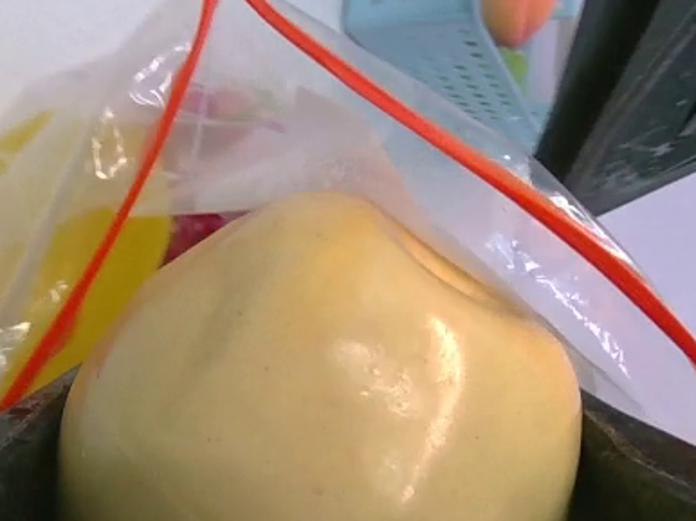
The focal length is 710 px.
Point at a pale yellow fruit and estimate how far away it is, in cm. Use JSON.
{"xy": [321, 449], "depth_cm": 8.0}
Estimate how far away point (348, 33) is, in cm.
40.7
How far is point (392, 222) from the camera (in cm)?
10.2
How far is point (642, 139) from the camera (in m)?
0.20
